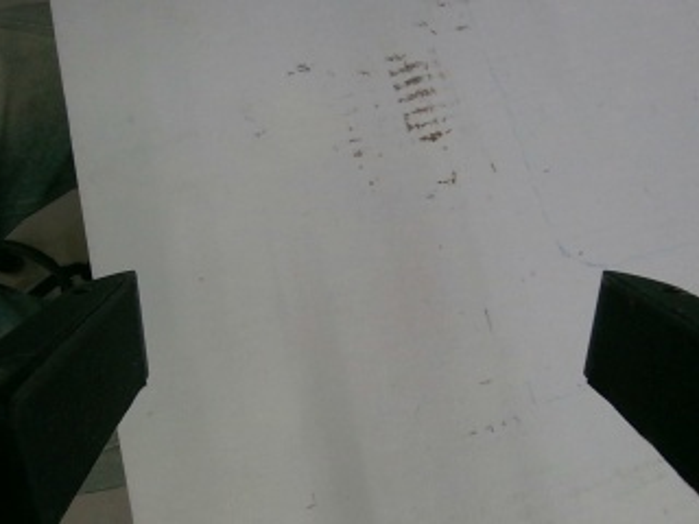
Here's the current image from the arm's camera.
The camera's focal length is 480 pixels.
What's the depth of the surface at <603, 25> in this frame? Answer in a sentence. The distance from the camera to the surface at <603, 25> is 14.9 in.
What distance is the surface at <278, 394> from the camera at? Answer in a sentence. The depth of the surface at <278, 394> is 11.3 in.
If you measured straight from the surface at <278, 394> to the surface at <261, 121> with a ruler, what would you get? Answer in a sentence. Taking depth into account, the surface at <278, 394> and the surface at <261, 121> are 7.1 in apart.
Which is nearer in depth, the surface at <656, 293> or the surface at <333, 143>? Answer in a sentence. Of the surface at <333, 143> and the surface at <656, 293>, the one nearer the lens is the surface at <656, 293>.
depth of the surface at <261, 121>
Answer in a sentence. Along the camera's viewing axis, the surface at <261, 121> is 12.7 in out.
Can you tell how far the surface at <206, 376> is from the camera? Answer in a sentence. The z-distance from the camera to the surface at <206, 376> is 11.2 in.
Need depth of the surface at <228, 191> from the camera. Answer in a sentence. The surface at <228, 191> sits 12.2 in from the camera.
